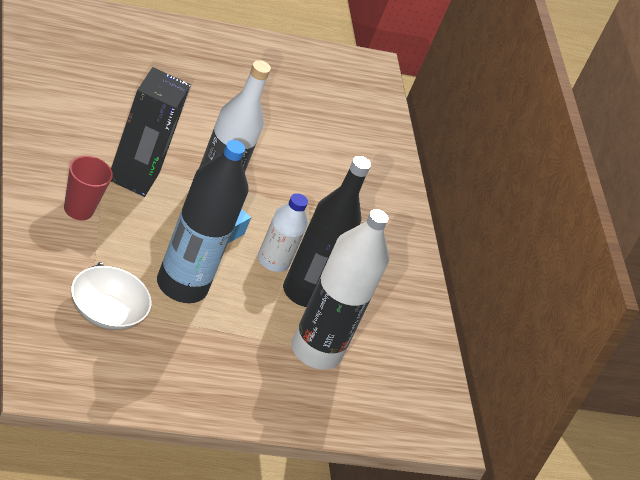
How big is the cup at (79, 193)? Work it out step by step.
Actual size ≈ 10.8 cm
Endpoints: (68, 215), (98, 158)
Size in pixels = √((98 − 68)² + (215 − 158)²) = 64 px
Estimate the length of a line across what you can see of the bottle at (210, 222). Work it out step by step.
Actual size ≈ 8.7 cm
Endpoints: (181, 210), (232, 231)
Size in pixels = √((232 − 181)² + (231 − 210)²) = 55 px
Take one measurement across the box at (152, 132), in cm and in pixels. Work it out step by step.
Actual size ≈ 7.8 cm
Endpoints: (126, 124), (170, 139)
Size in pixels = √((170 − 126)² + (139 − 124)²) = 46 px
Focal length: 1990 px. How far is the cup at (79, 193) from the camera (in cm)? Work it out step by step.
Distance from the camera = focal length × actual size ÷ size in pixels = 1990 × 10.8 ÷ 64 = 335.8 cm
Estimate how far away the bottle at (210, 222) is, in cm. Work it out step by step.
Distance from the camera = focal length × actual size ÷ size in pixels = 1990 × 8.7 ÷ 55 = 314.8 cm
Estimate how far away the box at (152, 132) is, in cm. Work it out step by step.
Distance from the camera = focal length × actual size ÷ size in pixels = 1990 × 7.8 ÷ 46 = 337.4 cm
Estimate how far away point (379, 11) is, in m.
5.067
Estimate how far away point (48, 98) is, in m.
3.486
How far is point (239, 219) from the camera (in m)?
3.356
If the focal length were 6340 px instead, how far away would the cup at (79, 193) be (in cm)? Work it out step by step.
Distance from the camera = focal length × actual size ÷ size in pixels = 6340 × 10.8 ÷ 64 = 1069.9 cm
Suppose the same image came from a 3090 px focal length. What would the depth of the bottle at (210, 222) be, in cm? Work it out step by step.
Distance from the camera = focal length × actual size ÷ size in pixels = 3090 × 8.7 ÷ 55 = 488.8 cm
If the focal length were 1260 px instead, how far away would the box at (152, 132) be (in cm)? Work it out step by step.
Distance from the camera = focal length × actual size ÷ size in pixels = 1260 × 7.8 ÷ 46 = 213.7 cm
